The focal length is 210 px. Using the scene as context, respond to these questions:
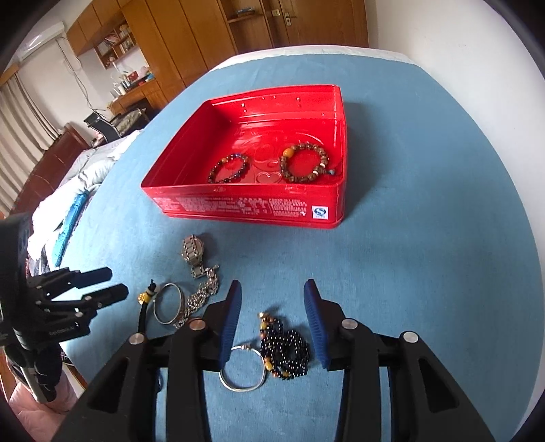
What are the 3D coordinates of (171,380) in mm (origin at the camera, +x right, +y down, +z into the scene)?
(-31, 45, 46)

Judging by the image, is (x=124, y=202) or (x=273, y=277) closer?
(x=273, y=277)

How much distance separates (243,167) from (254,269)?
0.153m

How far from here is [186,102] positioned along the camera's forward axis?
1.785ft

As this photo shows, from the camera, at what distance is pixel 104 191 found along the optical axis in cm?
39.2

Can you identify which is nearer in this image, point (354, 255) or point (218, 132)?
point (354, 255)

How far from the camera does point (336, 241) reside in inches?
8.13

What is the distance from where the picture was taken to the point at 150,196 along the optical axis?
23.4 cm

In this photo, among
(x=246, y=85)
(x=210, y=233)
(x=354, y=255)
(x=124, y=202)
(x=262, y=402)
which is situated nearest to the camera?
(x=262, y=402)

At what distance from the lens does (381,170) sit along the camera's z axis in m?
0.241

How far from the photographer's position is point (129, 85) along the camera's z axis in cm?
203.2

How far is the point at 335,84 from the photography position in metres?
0.403

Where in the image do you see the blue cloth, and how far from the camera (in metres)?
[425,238], 0.184 metres

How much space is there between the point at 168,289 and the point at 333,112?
14.23 inches

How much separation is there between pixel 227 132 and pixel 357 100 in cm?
27.4

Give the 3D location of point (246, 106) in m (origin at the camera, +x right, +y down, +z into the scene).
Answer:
(-0.047, -0.228, 0.330)

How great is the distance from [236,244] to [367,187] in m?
0.168

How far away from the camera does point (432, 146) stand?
249mm
